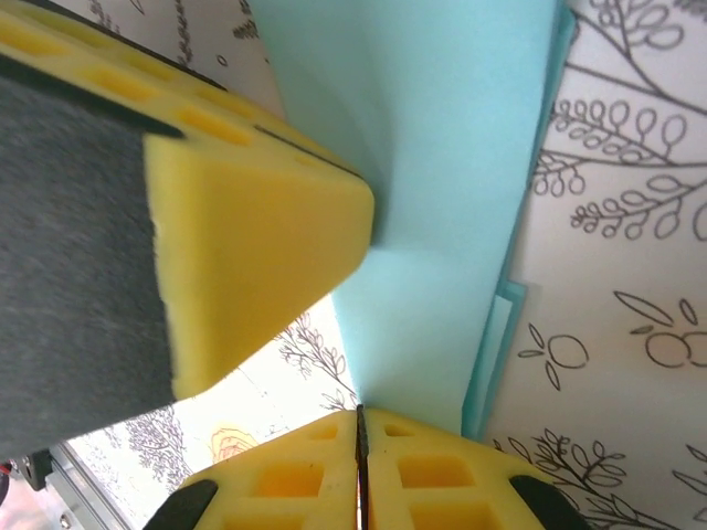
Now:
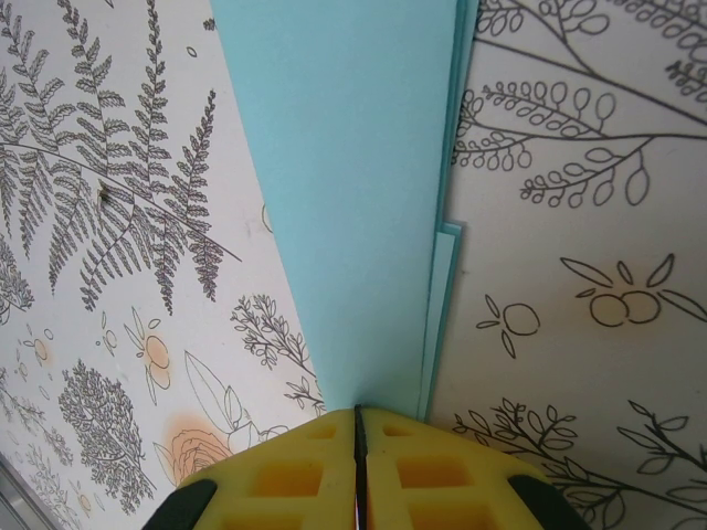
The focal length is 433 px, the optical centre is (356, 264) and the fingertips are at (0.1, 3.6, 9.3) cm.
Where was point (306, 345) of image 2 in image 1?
[342, 359]
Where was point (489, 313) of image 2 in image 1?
[532, 343]
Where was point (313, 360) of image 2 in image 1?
[352, 375]
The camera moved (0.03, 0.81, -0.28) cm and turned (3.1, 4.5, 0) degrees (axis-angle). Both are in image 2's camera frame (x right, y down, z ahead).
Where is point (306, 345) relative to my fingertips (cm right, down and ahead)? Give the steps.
Same point in image 1: (342, 359)
Lens distortion: small
Without the rotation = (342, 359) rotated by (-3.1, -4.5, 0) degrees = (307, 385)
Disparity in y = 385 - 345 = 40 px
Pixels from centre = 385 - 264 = 121 px
Depth = (focal length * move down - pixels from centre * move ahead) / disparity = (433 * 0.81 - 121 * (-0.28)) / 40 = (350.73 - (-33.88)) / 40 = 384.61 / 40 = 9.6 cm
Right of the camera = (x - centre x) * depth / focal length = (306 - 356) * 9.6 / 433 = -1.1 cm
Down from the camera = (y - centre y) * depth / focal length = (345 - 264) * 9.6 / 433 = 1.8 cm
From the fingertips = (right, down, depth) - fingertips = (-1.1, 1.8, 9.6) - (0.1, 3.6, 9.3) = (-1.2, -1.8, 0.3) cm
Would closing now pinch that exact spot? maybe
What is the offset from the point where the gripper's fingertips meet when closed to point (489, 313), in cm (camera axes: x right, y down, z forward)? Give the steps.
Same point in image 1: (532, 343)
Lens distortion: small
Without the rotation = (532, 343) rotated by (-3.1, -4.5, 0) degrees = (495, 365)
Disparity in y = 365 - 313 = 52 px
Pixels from centre = 365 - 264 = 101 px
Depth = (focal length * move down - pixels from centre * move ahead) / disparity = (433 * 0.81 - 101 * (-0.28)) / 52 = (350.73 - (-28.28)) / 52 = 379.01 / 52 = 7.3 cm
Right of the camera = (x - centre x) * depth / focal length = (489 - 356) * 7.3 / 433 = 2.2 cm
Down from the camera = (y - centre y) * depth / focal length = (313 - 264) * 7.3 / 433 = 0.8 cm
From the fingertips = (right, down, depth) - fingertips = (2.2, 0.8, 7.3) - (0.1, 3.6, 9.3) = (2.1, -2.8, -2.0) cm
Would closing now pinch that exact spot? no
